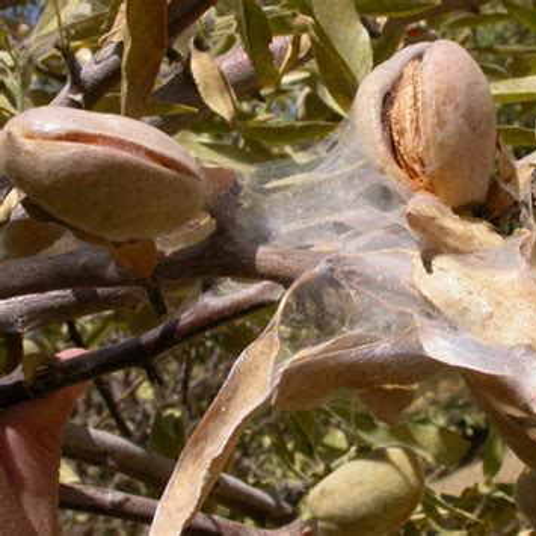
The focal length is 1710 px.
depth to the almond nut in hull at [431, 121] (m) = 0.39
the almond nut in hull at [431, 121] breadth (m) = 0.03
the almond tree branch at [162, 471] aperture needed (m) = 0.01
